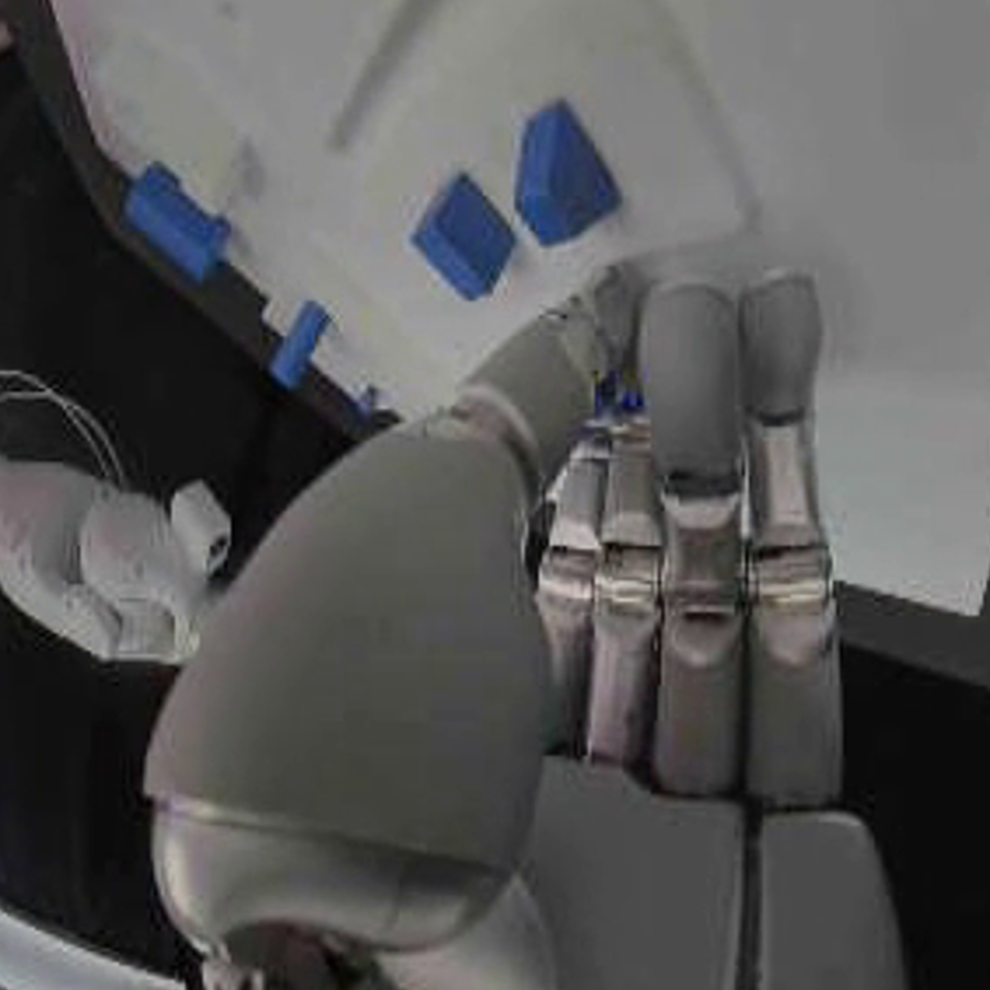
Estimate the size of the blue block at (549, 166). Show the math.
Physical size ~ 1.9 cm
Edges: (526, 127), (586, 229)
Size in pixels = sqrt((586 - 526)**2 + (229 - 127)**2) = 118 px
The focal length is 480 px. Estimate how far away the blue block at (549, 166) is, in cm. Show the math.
Depth = focal length * physical size / size in pixels = 480 * 1.9 / 118 = 7.7 cm
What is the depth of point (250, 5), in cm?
9.0
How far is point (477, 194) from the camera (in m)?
0.107
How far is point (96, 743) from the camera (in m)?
0.954
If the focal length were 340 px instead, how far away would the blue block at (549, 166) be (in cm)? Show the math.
Depth = focal length * physical size / size in pixels = 340 * 1.9 / 118 = 5.5 cm
